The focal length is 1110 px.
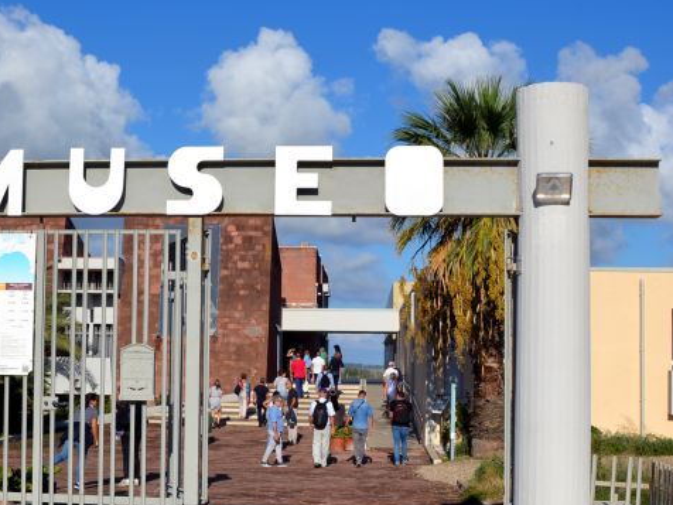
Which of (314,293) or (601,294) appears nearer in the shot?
(601,294)

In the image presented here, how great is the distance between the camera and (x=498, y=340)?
790 inches

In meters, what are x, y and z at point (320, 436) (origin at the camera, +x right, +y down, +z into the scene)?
(-0.31, 3.54, 21.25)

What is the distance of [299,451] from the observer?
25.2 m

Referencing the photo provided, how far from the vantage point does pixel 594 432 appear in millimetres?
23786

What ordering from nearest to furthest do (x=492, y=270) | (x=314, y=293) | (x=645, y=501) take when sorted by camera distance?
(x=645, y=501), (x=492, y=270), (x=314, y=293)

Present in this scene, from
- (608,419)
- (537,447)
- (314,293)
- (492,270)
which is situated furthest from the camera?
(314,293)

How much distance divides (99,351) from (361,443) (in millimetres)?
12951

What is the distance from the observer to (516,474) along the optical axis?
9702mm

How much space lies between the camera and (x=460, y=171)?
32.5 ft

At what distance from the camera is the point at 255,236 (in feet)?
130

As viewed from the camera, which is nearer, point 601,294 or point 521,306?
point 521,306

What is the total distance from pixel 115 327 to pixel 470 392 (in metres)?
14.5

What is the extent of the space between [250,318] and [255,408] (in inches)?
197

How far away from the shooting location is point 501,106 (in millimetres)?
20106

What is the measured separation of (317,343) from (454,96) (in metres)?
37.1

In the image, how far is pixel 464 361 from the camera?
2360 cm

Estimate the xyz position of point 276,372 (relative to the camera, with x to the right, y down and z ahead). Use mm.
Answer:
(-2278, 4555, 41783)

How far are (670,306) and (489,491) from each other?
12221 millimetres

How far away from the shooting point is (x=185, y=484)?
9574mm

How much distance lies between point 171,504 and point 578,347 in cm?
378

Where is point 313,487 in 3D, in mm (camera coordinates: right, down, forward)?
(-373, 3768, 17676)

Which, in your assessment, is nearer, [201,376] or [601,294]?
[201,376]
